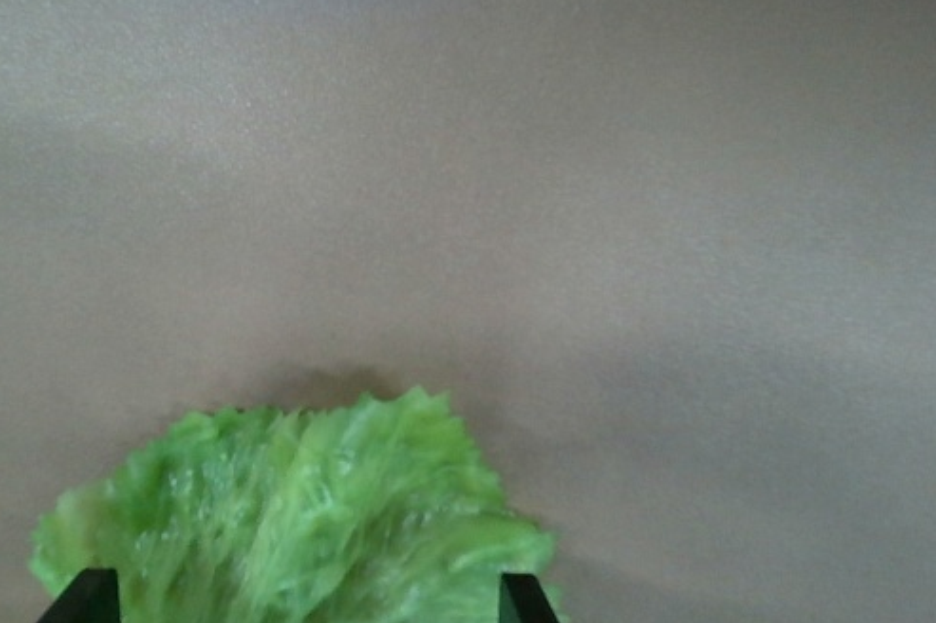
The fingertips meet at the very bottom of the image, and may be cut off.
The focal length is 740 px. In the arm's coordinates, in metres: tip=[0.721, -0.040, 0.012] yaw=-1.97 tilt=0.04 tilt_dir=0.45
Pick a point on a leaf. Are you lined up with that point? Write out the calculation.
Leaf: pixel (300, 612)
Going straight down, the gripper lands at: (315, 597)
Offset right in the picture ≈ -0.002 m
Offset up in the picture ≈ -0.002 m
Picture right, in the arm's axes = (cos(yaw), sin(yaw)) = (cos(-1.97), sin(-1.97)) = (-0.389, -0.921)
Picture up, in the arm's axes = (-sin(yaw), cos(yaw)) = (0.921, -0.389)
Move = offset right × picture right + offset up × picture up = -0.002 × (-0.389, -0.921) + (-0.002) × (0.921, -0.389) = (-0.001, 0.003) m
Goal = tip + move = (0.721, -0.040) + (-0.001, 0.003) = (0.720, -0.037) m
Distance to move = √((-0.001)² + 0.003²) = 0.003 m
Lined up (within 0.02 m)? 0.003 < 0.02, so yes
